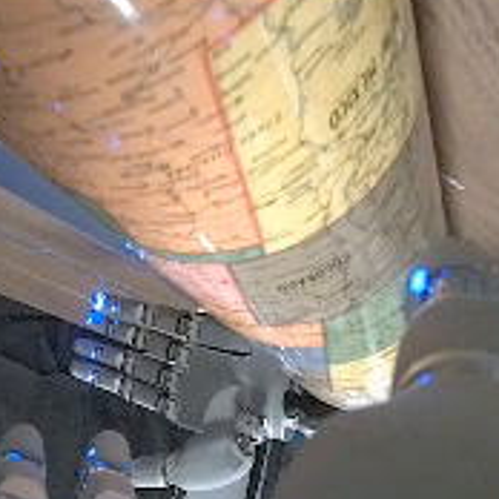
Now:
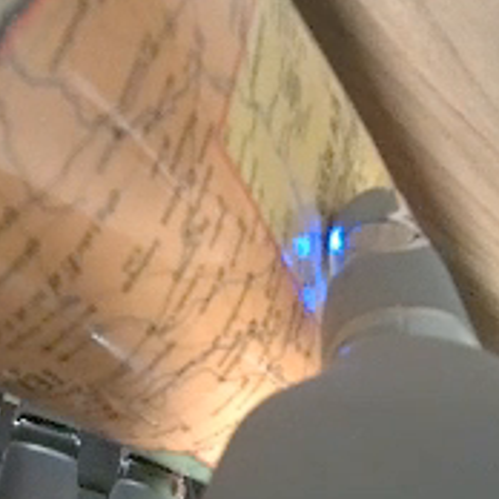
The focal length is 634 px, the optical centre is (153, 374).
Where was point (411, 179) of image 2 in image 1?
out of view
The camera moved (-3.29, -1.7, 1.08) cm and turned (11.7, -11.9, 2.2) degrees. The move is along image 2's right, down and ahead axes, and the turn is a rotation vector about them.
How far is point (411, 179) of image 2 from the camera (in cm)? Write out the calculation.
In image 1: out of view, so can't triangulate
Depth: about 23.4 cm
